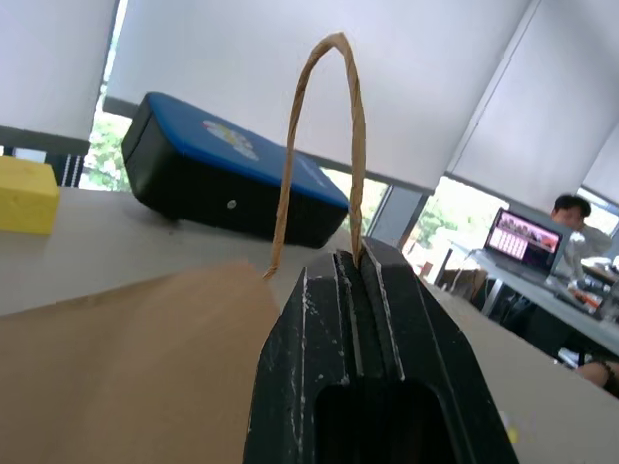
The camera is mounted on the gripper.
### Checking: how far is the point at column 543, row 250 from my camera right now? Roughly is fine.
About 153 centimeters from the camera.

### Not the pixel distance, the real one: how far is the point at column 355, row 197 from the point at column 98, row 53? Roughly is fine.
It's about 67 centimeters.

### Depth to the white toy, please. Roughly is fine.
I don't see any white toy in this image.

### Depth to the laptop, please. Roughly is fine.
Approximately 155 centimeters.

